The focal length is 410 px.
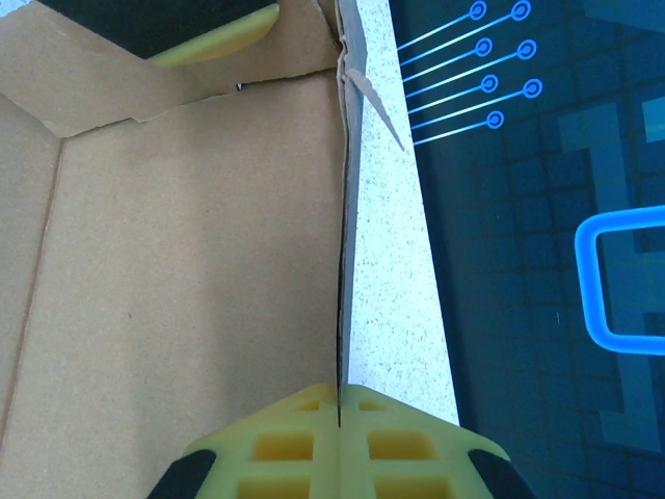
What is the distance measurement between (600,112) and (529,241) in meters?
0.132

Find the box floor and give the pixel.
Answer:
(187, 239)

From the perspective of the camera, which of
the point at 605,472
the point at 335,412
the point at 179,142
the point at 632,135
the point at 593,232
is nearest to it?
the point at 335,412

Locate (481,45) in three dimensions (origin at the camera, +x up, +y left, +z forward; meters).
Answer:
(0.212, -0.150, 0.411)

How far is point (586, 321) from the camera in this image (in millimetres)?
394

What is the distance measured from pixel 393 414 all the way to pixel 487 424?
18.70 inches

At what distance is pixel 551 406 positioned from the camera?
1.413ft

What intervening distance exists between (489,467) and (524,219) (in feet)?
1.317

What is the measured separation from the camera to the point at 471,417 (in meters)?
0.493

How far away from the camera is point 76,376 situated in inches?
7.18

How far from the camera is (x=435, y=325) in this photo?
18.07 inches

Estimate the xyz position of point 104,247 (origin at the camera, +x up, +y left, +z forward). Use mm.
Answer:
(3, 108, 190)

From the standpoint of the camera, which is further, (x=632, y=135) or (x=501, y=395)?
(x=501, y=395)

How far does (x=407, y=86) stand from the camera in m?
0.470

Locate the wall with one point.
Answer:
(350, 229)

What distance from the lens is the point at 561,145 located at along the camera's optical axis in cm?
38.1

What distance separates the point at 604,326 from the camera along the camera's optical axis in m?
0.385

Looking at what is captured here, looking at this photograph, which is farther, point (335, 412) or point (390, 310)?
point (390, 310)

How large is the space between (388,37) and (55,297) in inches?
15.88
